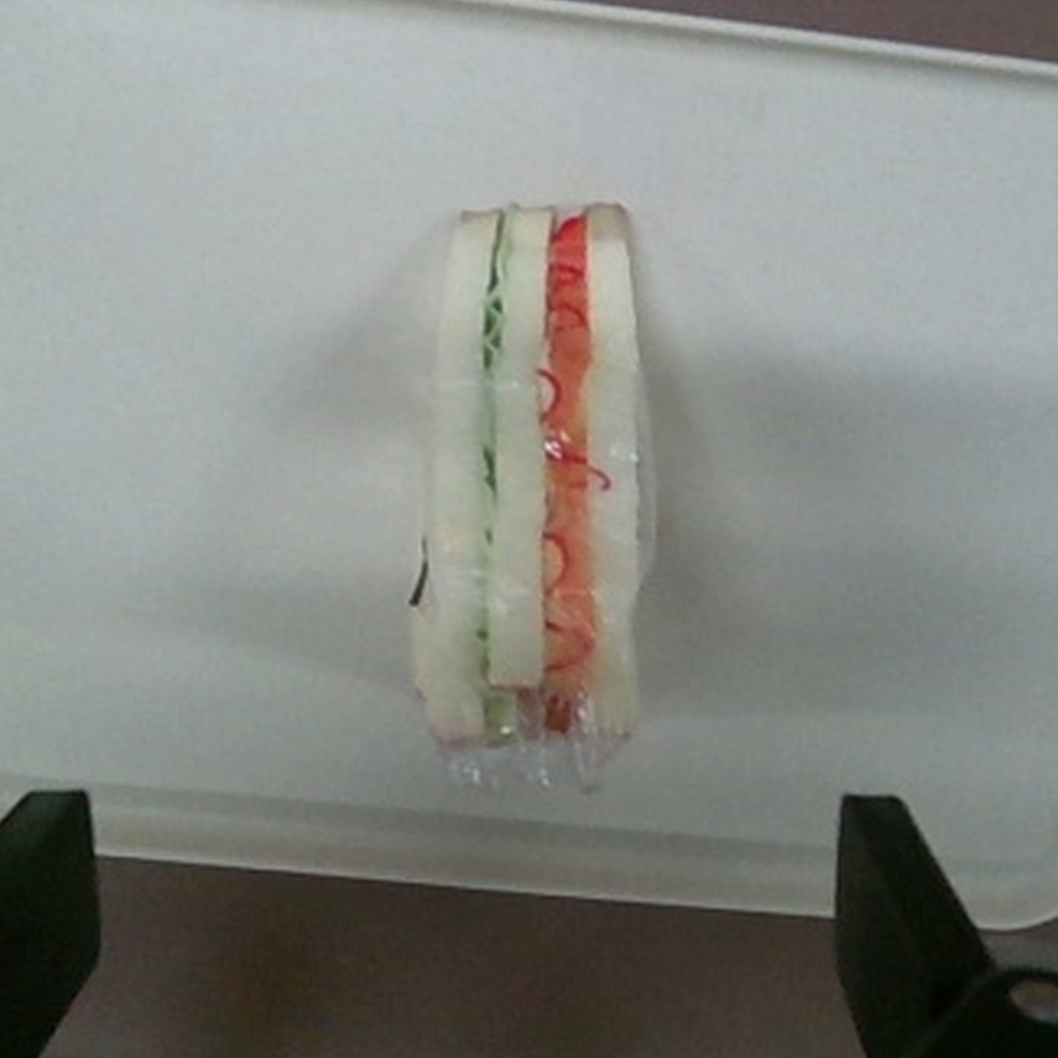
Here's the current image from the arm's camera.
Of the beige tray and the sandwich, which has the smaller depth? Answer: the sandwich
Measure the width of the sandwich from the image. Measure in cm. Answer: 5.3 cm
